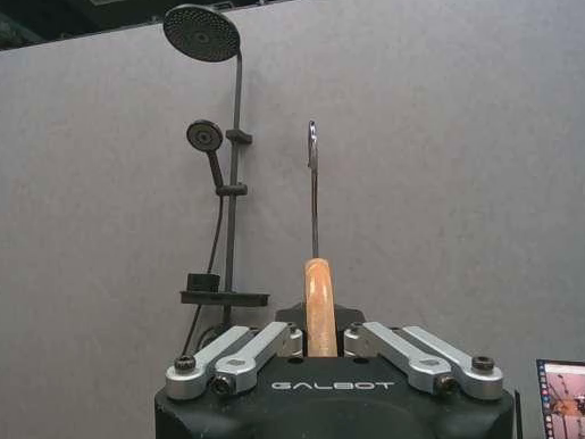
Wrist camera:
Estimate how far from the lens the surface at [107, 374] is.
approximately 167 cm
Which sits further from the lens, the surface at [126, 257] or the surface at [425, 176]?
the surface at [126, 257]
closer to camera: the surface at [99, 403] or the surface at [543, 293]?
the surface at [543, 293]
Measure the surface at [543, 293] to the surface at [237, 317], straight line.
approximately 96 cm
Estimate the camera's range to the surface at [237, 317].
approximately 154 cm
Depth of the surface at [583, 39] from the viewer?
approximately 131 cm
